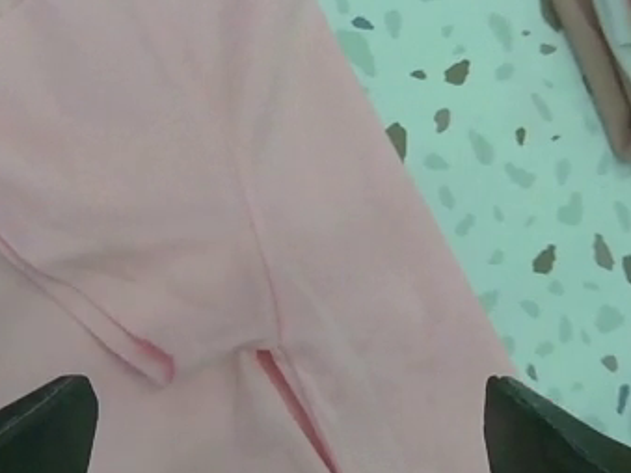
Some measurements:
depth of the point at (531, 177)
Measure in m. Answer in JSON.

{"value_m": 0.383}

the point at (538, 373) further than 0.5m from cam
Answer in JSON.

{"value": false}

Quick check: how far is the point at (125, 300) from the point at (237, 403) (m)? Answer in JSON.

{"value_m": 0.062}

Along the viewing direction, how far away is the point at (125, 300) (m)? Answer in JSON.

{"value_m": 0.292}

